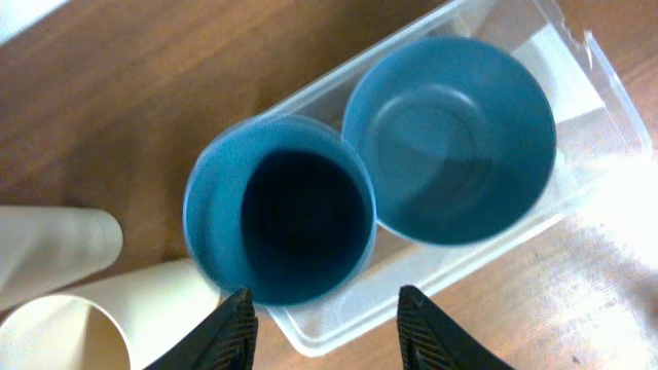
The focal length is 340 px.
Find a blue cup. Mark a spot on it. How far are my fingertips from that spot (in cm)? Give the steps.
Where the fingertips would meet: pixel (327, 304), depth ≈ 9.5 cm
Blue cup: pixel (448, 124), depth ≈ 32.3 cm
Forward = object depth - fingertip depth = 32.3 - 9.5 = 22.8 cm
Right of the fingertips ≈ 11.6 cm
Down from the fingertips ≈ -9.3 cm
Total distance = √(forward² + right² + down²) = √(22.8² + 11.6² + (-9.3)²) = 27.2 cm
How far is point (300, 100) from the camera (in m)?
0.264
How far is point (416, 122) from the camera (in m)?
0.326
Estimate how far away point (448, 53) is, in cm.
27.7
